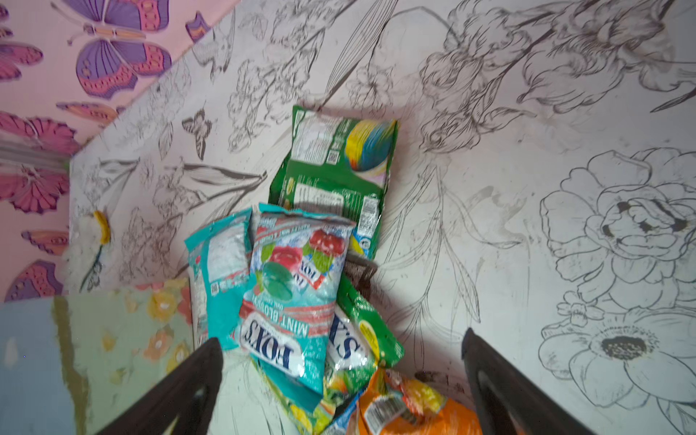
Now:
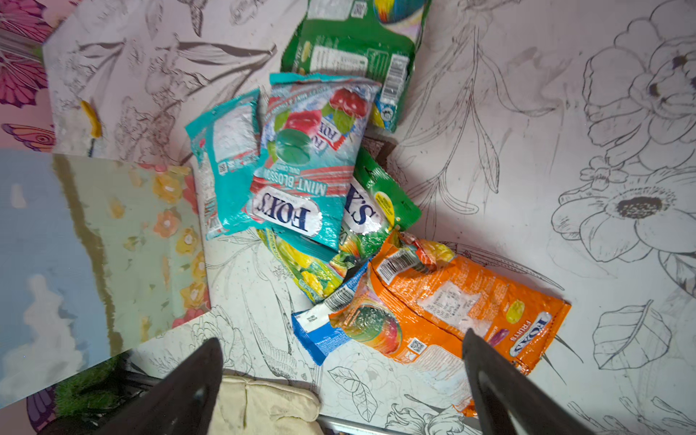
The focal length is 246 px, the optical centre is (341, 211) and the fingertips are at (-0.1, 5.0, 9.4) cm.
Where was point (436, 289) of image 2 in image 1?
out of view
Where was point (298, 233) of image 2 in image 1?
[283, 372]
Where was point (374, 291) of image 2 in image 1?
out of view
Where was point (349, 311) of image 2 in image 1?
out of view
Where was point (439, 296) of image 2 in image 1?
out of view
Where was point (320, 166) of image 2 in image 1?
[301, 305]
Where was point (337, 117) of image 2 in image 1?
[316, 256]
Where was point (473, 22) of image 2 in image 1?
[434, 162]
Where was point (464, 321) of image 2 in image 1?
out of view
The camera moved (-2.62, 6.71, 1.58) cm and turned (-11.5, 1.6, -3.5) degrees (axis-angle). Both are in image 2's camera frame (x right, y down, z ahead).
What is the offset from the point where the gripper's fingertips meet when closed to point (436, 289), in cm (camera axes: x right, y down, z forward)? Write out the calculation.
Same point in image 1: out of view, so can't triangulate
Depth by eye ~ 18.8 cm
Right of the camera ~ 7.3 cm
Down from the camera ~ 5.6 cm
From the fingertips = (right, down, depth) - fingertips = (7.3, 5.6, 18.8) - (-0.1, 5.0, 9.4) = (7.4, 0.6, 9.4) cm
Between the fingers? no
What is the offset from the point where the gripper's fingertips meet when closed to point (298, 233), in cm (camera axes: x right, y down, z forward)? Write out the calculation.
Same point in image 1: (283, 372)
Lens distortion: small, but non-square pixels can throw off triangulation
Depth by eye ~ 23.3 cm
Right of the camera = (x - centre x) * depth / focal length = (298 - 341) * 23.3 / 246 = -4.1 cm
Down from the camera = (y - centre y) * depth / focal length = (233 - 211) * 23.3 / 246 = 2.1 cm
From the fingertips = (right, down, depth) - fingertips = (-4.1, 2.1, 23.3) - (-0.1, 5.0, 9.4) = (-4.0, -2.9, 13.9) cm
Between the fingers? no
